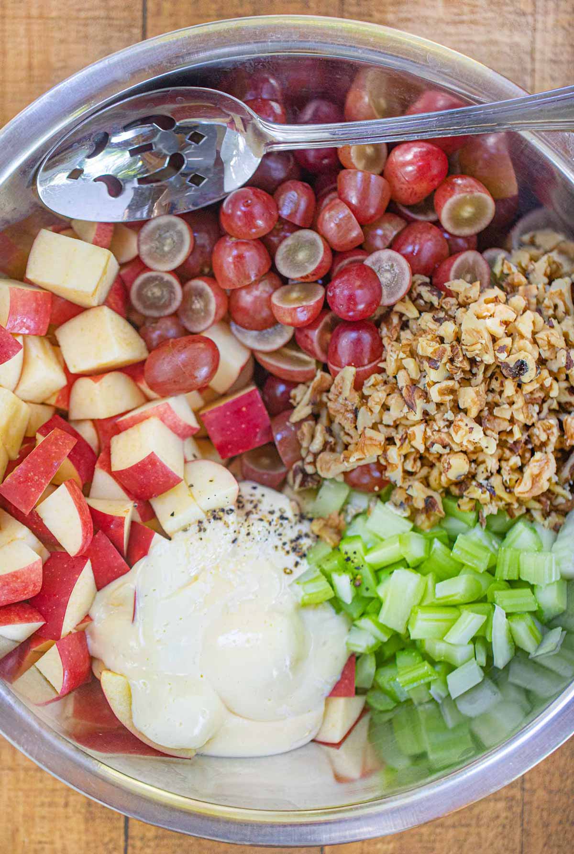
From the lens, pixel (331, 71) is about 229 mm away.
A string stretched from the halved red grape at (181, 365) to the creamy mayonnaise dressing at (223, 633) would measure 75 mm.
The camera depth at the creamy mayonnaise dressing is 238 mm.
The depth of the celery piece at (401, 598) is 241 mm.
